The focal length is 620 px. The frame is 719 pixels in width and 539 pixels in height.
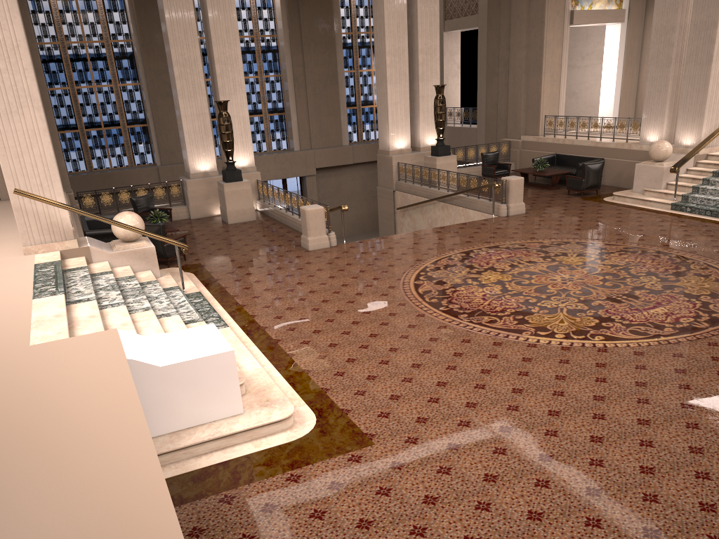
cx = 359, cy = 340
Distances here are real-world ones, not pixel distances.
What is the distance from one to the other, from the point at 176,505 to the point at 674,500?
151 inches

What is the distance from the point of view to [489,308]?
8.63 metres

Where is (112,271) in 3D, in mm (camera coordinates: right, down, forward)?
(-3761, -1055, 9426)

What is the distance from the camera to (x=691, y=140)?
14488mm

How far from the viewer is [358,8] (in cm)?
2352

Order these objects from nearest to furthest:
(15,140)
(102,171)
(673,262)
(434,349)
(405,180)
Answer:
(434,349) → (15,140) → (673,262) → (405,180) → (102,171)

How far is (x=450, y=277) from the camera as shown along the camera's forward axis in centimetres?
1005

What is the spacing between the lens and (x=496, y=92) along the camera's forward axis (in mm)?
20608

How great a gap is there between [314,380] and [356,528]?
8.34 ft

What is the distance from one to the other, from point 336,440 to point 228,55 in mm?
12857

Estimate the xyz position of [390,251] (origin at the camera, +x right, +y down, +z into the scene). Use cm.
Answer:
(59, -169, 1176)

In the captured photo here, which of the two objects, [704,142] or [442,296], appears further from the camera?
[704,142]

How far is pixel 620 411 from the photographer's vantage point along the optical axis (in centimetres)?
585

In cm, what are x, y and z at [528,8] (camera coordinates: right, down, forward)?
(503, -988, 1842)

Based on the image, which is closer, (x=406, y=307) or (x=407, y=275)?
(x=406, y=307)

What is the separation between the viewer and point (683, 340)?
23.8 feet

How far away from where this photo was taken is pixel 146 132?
71.4 feet

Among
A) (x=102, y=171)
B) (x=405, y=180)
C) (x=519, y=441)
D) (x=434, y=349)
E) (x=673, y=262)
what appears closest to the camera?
(x=519, y=441)

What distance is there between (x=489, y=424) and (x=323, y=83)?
20474 mm

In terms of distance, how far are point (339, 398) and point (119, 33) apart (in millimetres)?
19301

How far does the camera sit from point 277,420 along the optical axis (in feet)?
19.0

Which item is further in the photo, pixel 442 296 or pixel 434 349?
pixel 442 296

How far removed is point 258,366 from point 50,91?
18041mm
